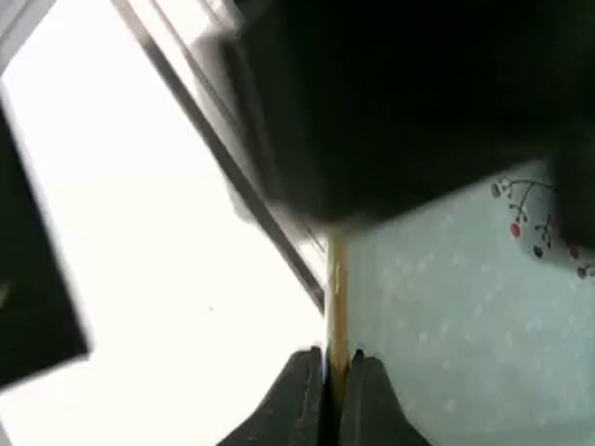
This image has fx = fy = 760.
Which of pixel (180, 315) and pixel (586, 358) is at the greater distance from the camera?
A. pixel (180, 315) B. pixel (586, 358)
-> A. pixel (180, 315)
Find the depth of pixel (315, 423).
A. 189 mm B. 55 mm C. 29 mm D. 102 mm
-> D. 102 mm
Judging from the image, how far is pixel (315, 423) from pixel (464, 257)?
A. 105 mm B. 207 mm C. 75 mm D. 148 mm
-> A. 105 mm
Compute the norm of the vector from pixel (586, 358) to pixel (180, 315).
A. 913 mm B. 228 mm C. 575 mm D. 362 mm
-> D. 362 mm
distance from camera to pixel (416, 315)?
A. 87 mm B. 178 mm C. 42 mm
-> B. 178 mm
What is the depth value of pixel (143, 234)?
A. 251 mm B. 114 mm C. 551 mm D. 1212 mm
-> C. 551 mm
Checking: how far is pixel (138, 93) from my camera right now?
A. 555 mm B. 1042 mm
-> A. 555 mm
